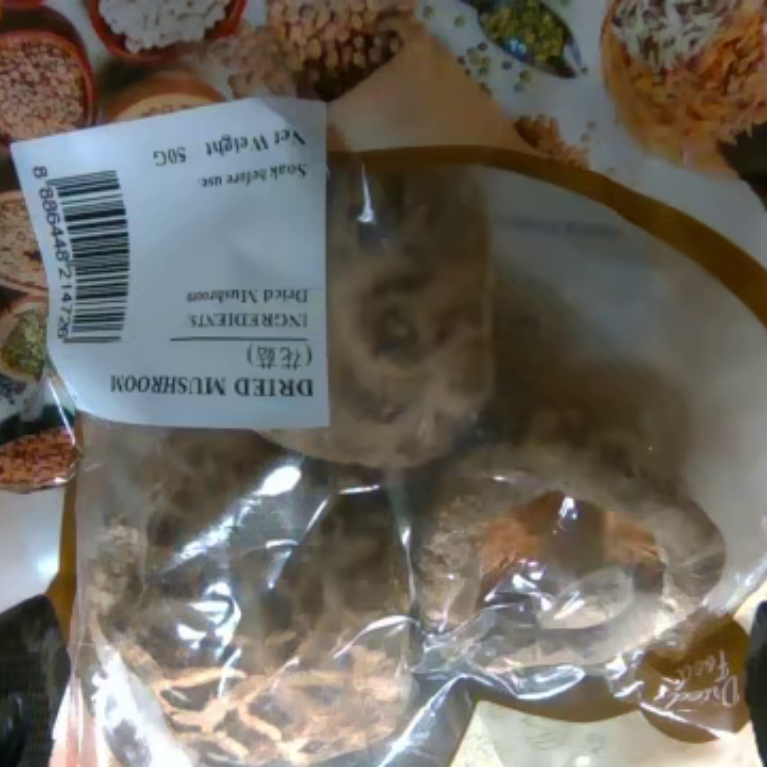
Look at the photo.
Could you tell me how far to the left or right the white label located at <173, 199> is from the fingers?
Left by 1.2 inches
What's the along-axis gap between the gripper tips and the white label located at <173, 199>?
0.8 inches
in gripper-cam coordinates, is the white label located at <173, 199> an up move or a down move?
Up
